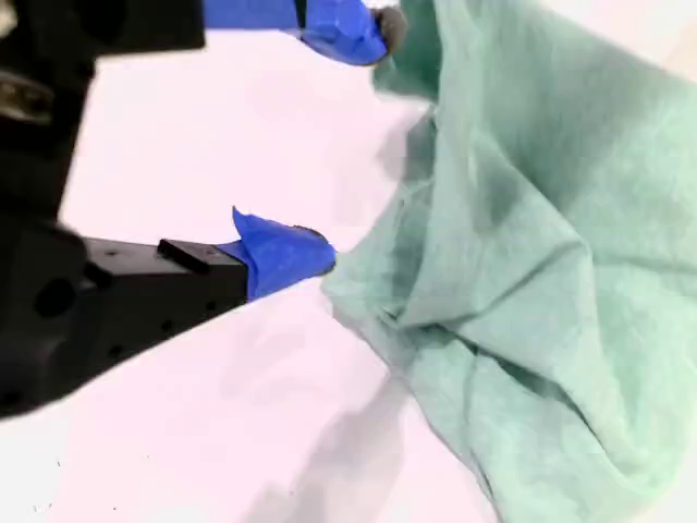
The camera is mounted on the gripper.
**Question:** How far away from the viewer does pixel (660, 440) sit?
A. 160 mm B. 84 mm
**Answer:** A

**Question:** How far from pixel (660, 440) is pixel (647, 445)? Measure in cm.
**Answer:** 0.4 cm

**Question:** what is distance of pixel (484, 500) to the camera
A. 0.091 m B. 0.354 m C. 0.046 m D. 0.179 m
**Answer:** D

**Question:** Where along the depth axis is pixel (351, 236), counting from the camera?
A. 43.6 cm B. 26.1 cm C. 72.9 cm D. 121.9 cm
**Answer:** B

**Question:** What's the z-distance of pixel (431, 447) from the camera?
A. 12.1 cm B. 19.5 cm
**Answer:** B

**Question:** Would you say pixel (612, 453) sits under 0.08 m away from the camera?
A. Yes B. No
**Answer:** B

